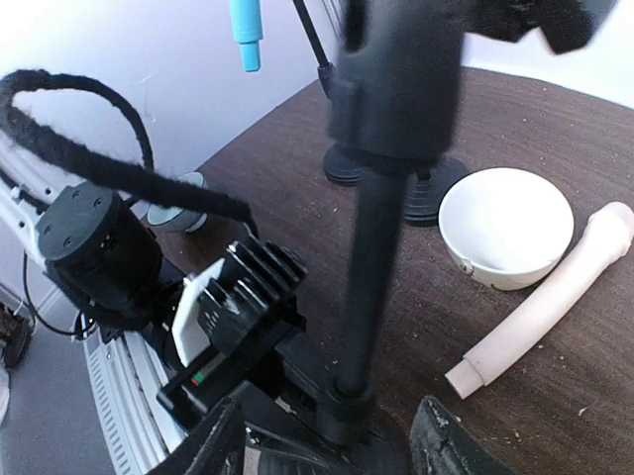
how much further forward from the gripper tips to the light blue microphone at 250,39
Approximately 0.297 m.

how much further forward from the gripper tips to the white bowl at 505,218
Approximately 0.210 m.

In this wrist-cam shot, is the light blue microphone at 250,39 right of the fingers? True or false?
false

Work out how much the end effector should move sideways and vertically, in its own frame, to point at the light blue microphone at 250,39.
Shift 0.077 m left and 0.152 m up.

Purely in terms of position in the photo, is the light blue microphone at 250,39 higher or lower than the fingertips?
The light blue microphone at 250,39 is higher in the photo.

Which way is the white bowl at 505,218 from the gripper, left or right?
My answer: right.

